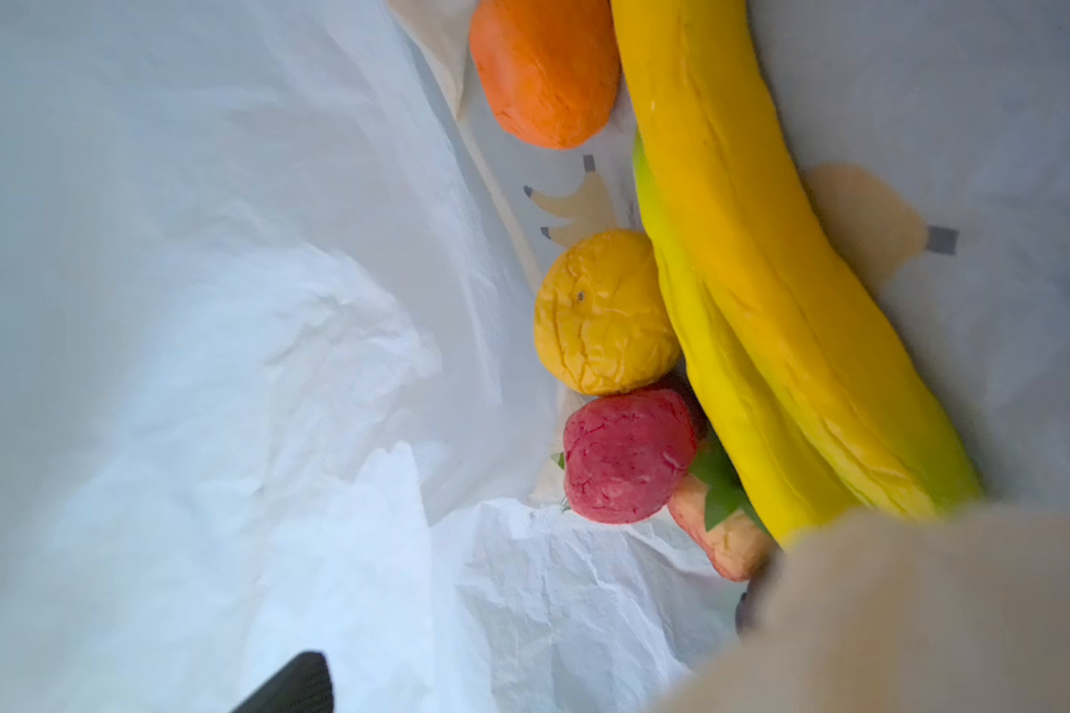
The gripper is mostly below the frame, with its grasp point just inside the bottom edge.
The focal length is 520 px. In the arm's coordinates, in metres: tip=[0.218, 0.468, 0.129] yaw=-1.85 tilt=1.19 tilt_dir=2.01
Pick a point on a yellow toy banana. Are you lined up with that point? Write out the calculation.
Yellow toy banana: pixel (818, 338)
Where the gripper would land if it went straight down: (992, 405)
Offset right in the picture ≈ -0.033 m
Offset up in the picture ≈ -0.004 m
Picture right, in the arm's axes = (cos(yaw), sin(yaw)) = (cos(-1.85), sin(-1.85)) = (-0.276, -0.961)
Picture up, in the arm's axes = (-sin(yaw), cos(yaw)) = (0.961, -0.276)
Move = offset right × picture right + offset up × picture up = -0.033 × (-0.276, -0.961) + (-0.004) × (0.961, -0.276) = (0.005, 0.033) m
New position = tip + move = (0.218, 0.468) + (0.005, 0.033) = (0.223, 0.501) m
Distance to move = √(0.005² + 0.033²) = 0.033 m
Lined up (within 0.02 m)? 0.033 ≥ 0.02, so no
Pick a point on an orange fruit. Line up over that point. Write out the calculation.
Orange fruit: pixel (608, 348)
Where the gripper would land if it went straight down: (992, 405)
Offset right in the picture ≈ -0.084 m
Offset up in the picture ≈ -0.067 m, ignoring height (the point only appears above the landing spot because of the viewpoint)
Picture right, in the arm's axes = (cos(yaw), sin(yaw)) = (cos(-1.85), sin(-1.85)) = (-0.276, -0.961)
Picture up, in the arm's axes = (-sin(yaw), cos(yaw)) = (0.961, -0.276)
Move = offset right × picture right + offset up × picture up = -0.084 × (-0.276, -0.961) + (-0.067) × (0.961, -0.276) = (-0.041, 0.099) m
New position = tip + move = (0.218, 0.468) + (-0.041, 0.099) = (0.177, 0.567) m
Distance to move = √((-0.041)² + 0.099²) = 0.107 m
Lined up before moving (within 0.02 m)? 0.107 ≥ 0.02, so no
